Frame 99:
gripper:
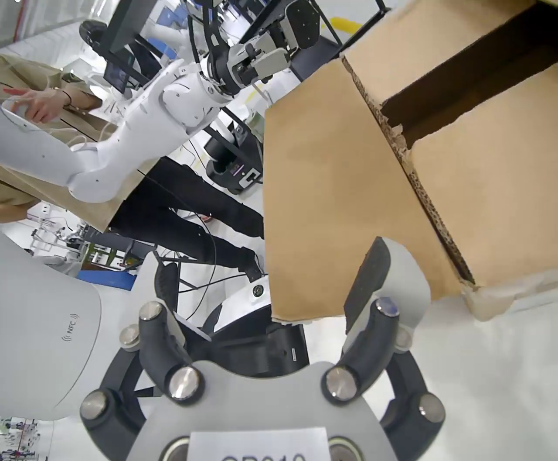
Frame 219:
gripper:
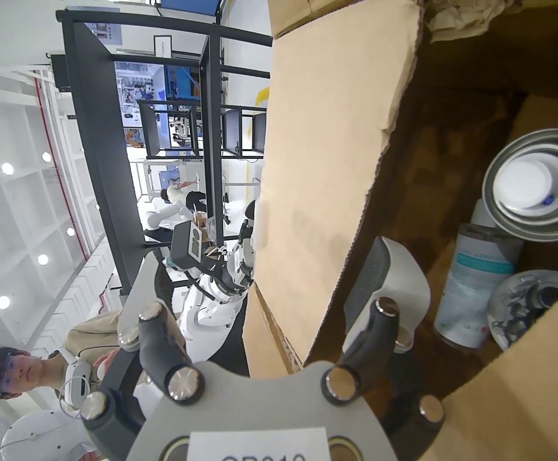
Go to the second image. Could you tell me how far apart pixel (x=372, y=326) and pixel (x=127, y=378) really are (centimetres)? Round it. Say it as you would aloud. Nine centimetres
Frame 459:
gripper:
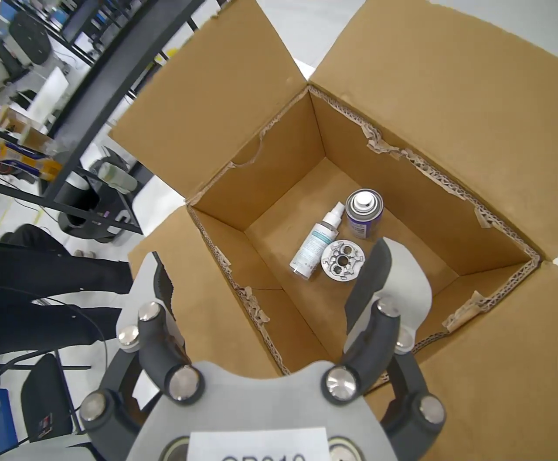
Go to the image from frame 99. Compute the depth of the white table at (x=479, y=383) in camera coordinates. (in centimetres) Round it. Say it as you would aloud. Nineteen centimetres
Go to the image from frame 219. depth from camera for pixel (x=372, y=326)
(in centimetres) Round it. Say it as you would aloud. Seven centimetres
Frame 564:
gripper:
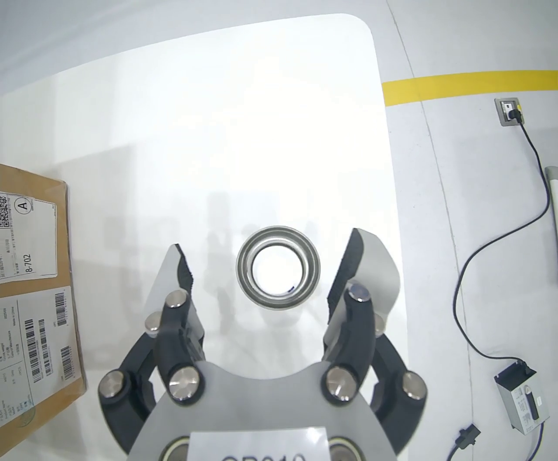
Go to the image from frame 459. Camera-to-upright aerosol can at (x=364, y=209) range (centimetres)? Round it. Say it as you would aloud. Twenty-six centimetres
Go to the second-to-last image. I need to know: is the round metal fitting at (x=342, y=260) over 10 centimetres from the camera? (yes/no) Yes
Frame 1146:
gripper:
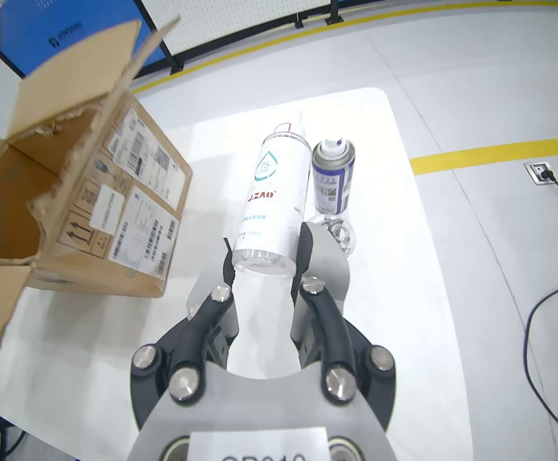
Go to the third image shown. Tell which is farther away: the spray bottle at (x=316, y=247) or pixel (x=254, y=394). The spray bottle at (x=316, y=247)
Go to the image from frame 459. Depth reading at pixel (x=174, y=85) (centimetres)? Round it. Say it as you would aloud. Twenty-three centimetres
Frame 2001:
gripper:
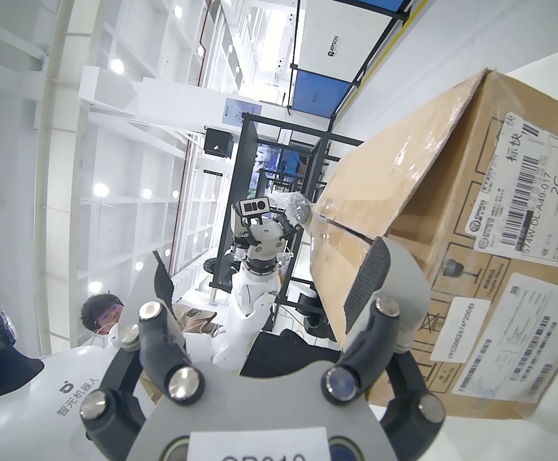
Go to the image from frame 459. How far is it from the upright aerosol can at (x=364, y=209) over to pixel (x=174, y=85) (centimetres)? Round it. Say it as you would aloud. Twenty-six centimetres
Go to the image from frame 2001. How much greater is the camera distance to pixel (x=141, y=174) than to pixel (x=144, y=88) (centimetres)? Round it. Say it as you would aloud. Eighty-three centimetres
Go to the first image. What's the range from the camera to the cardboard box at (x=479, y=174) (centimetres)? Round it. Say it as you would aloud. Twelve centimetres
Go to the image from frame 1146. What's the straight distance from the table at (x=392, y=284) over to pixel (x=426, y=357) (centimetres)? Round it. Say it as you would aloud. Seven centimetres
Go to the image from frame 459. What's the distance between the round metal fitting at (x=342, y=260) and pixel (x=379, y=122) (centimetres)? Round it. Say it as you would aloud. Eighteen centimetres
